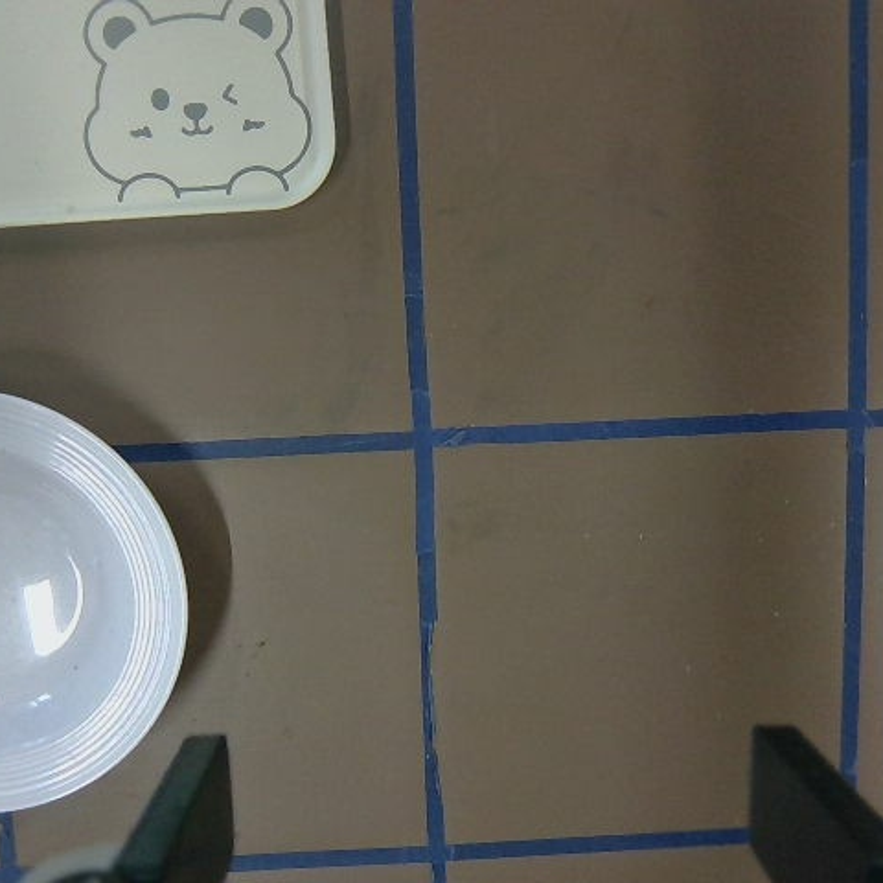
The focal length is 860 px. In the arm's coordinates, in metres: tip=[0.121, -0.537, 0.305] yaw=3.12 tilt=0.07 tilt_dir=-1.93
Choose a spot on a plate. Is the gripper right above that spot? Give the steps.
Plate: pixel (10, 611)
Where the gripper would land: (432, 520)
Gap right in the image ≈ -0.233 m
Gap up in the image ≈ -0.045 m
Image right, in the arm's axes = (cos(yaw), sin(yaw)) = (cos(3.12), sin(3.12)) = (-1.000, 0.022)
Image up, in the arm's axes = (-sin(yaw), cos(yaw)) = (-0.022, -1.000)
Move = gap right * image right + gap up * image up = -0.233 * (-1.000, 0.022) + (-0.045) * (-0.022, -1.000) = (0.234, 0.040) m
Goal = tip + move = (0.121, -0.537) + (0.234, 0.040) = (0.355, -0.497) m
Length of the move = sqrt(0.234^2 + 0.040^2) = 0.237 m
Lined up (within 0.02 m)? 0.237 >= 0.02, so no
